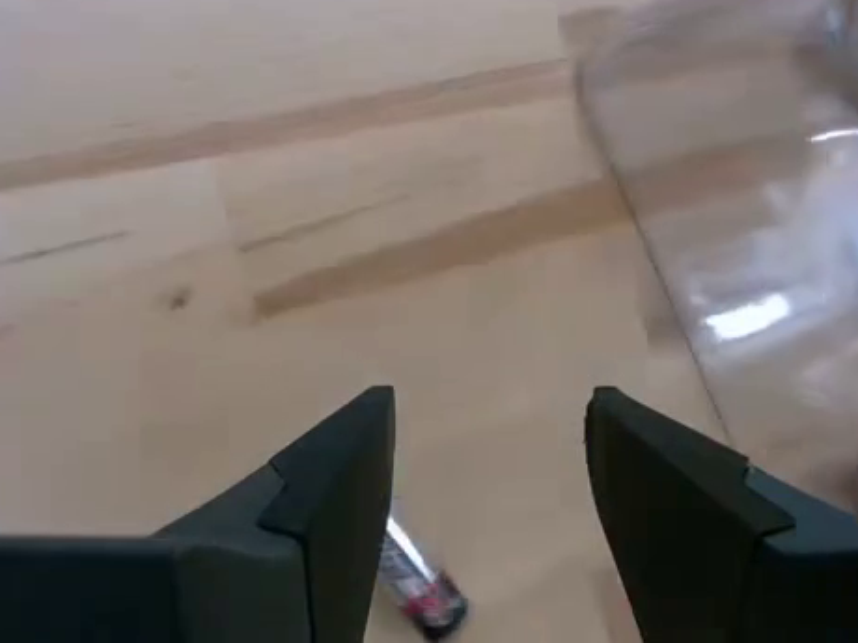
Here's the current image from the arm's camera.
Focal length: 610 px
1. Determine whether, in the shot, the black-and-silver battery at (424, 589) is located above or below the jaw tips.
below
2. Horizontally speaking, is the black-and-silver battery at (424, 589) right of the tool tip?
no
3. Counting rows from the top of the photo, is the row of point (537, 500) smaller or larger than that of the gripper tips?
larger
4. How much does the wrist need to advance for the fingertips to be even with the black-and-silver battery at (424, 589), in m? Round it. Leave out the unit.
0.03
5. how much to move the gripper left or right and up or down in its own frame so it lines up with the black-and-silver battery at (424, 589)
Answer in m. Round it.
0.02 left and 0.07 down
